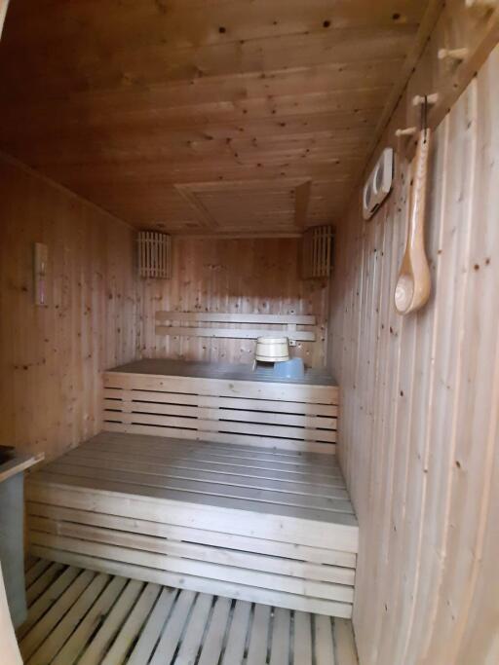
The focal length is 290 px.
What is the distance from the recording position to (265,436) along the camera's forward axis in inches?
88.2

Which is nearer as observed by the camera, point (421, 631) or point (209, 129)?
point (421, 631)

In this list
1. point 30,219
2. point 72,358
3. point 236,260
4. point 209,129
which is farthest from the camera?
point 236,260

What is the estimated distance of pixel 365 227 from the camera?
5.07 feet

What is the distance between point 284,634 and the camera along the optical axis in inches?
53.4

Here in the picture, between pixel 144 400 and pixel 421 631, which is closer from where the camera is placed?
pixel 421 631

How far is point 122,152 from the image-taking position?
1582mm

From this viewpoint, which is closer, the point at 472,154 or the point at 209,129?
the point at 472,154

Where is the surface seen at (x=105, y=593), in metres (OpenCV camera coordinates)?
(-0.77, 1.40, 1.55)

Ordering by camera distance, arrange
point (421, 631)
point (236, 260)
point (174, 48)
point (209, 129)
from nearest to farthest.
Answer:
1. point (421, 631)
2. point (174, 48)
3. point (209, 129)
4. point (236, 260)

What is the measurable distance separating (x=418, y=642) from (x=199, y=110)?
6.45 feet

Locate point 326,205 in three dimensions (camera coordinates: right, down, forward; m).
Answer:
(0.62, -1.02, 2.33)

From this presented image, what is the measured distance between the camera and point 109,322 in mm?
2660

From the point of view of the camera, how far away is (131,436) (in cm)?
240

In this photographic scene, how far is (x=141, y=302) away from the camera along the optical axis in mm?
3301

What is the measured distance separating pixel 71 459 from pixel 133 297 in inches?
65.2

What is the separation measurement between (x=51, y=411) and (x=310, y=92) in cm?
234

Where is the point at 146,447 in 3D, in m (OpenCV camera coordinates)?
(-0.79, 0.88, 2.20)

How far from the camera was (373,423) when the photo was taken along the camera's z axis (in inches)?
49.8

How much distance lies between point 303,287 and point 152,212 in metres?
1.67

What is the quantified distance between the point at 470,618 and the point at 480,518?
0.20 meters

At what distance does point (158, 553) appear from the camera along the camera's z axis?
5.23 ft

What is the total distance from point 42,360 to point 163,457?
104 cm
